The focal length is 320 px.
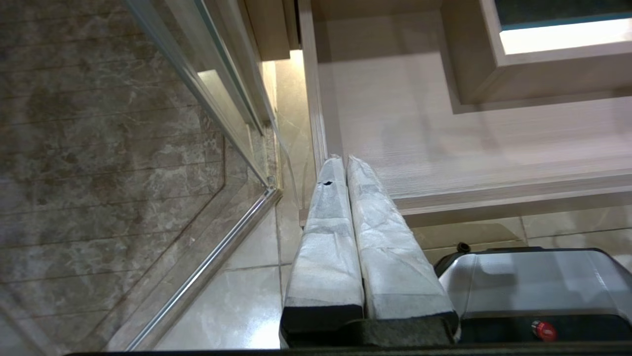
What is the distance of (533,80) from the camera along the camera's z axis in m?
0.481

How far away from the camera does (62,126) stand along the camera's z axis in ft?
2.615

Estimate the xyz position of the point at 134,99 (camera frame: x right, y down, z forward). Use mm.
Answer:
(-461, -213, 811)

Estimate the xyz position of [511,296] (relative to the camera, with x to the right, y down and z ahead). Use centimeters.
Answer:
(29.8, 17.2, 48.6)

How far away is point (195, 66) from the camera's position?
32.5cm

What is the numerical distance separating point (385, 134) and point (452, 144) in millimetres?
112

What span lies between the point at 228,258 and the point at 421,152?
47.4cm

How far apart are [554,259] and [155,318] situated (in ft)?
2.447

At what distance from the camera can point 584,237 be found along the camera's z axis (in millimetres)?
731

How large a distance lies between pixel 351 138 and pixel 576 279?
1.346 feet

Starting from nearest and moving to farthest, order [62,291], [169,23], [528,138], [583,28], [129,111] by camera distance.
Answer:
[169,23] → [528,138] → [583,28] → [62,291] → [129,111]

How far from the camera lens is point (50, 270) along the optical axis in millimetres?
711

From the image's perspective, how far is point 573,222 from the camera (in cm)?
73.9

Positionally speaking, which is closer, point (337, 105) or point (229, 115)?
point (229, 115)

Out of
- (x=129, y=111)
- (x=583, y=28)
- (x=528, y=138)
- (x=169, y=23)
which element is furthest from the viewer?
(x=129, y=111)

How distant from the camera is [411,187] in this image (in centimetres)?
51.3

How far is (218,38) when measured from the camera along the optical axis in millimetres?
426

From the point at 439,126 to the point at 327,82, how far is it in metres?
0.204

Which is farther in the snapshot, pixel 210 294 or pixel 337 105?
pixel 210 294

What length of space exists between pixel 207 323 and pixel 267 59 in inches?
22.20

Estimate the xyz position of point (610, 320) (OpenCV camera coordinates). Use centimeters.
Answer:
(43.8, 20.4, 47.5)

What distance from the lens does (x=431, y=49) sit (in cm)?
56.6
